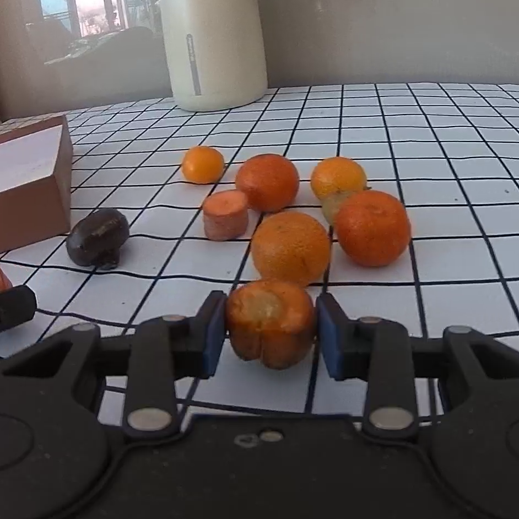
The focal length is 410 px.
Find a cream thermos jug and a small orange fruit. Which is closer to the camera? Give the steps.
Cream thermos jug: at (213, 38), depth ≈ 47.4 cm
Small orange fruit: at (204, 162), depth ≈ 31.6 cm
Compare the depths: 31.6 < 47.4
Closer to the camera: small orange fruit
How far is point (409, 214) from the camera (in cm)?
25.5
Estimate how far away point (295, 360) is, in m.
0.123
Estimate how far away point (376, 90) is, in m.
0.529
